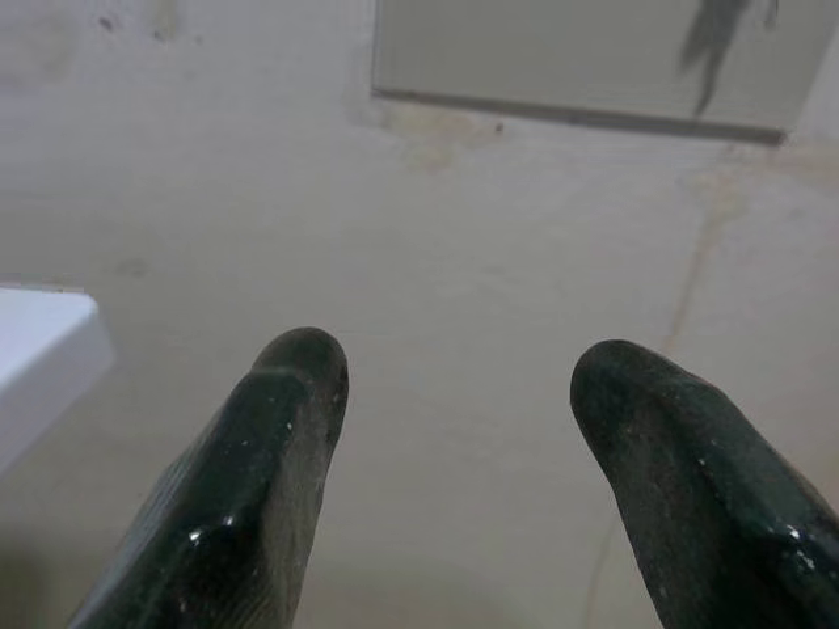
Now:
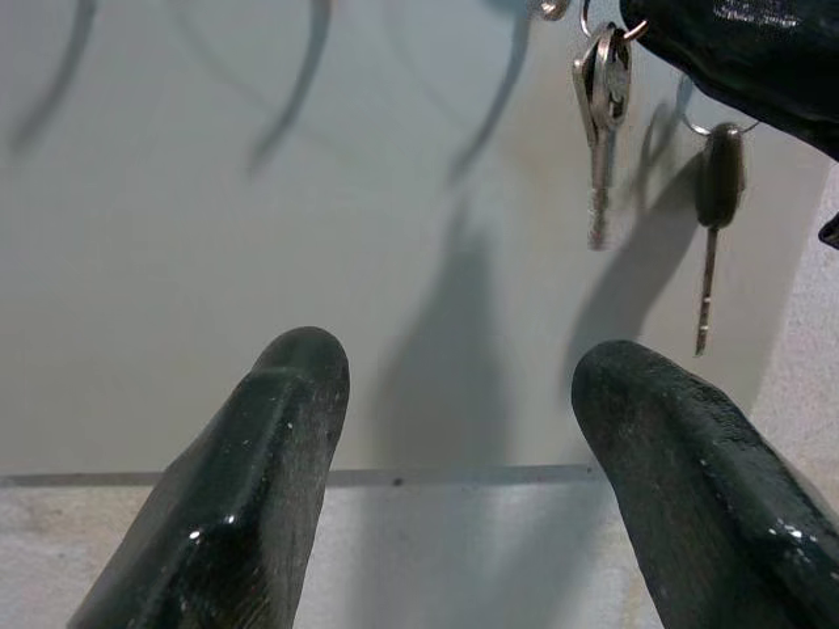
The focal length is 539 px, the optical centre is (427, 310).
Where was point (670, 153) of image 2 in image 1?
out of view
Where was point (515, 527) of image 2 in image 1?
[656, 222]
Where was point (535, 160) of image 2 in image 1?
out of view
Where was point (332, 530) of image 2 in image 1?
[554, 208]
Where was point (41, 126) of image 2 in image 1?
out of view
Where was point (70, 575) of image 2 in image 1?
[421, 217]
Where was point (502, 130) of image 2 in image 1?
out of view
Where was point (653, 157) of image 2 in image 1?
out of view
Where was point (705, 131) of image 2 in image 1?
out of view
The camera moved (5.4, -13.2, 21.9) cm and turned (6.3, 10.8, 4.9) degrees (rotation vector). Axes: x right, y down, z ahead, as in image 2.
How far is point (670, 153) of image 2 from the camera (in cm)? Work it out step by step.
Match in image 1: out of view, so can't triangulate
Depth ≈ 18.8 cm
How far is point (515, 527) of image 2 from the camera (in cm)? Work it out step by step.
Match in image 1: (656, 222)
Lens distortion: small
Without the rotation = (656, 222) rotated by (-6.3, -10.8, -4.9) degrees = (536, 272)
Disparity in y = 272 - 527 = -255 px
Pixels from centre = 272 - 310 = -38 px
Depth = (focal length × move down - pixels from centre × move ahead) / disparity = (539 × (-13.2) - (-38) × 21.9) / (-255) = (-7114.8 - (-832.2)) / (-255) = -6282.6 / (-255) = 24.6 cm
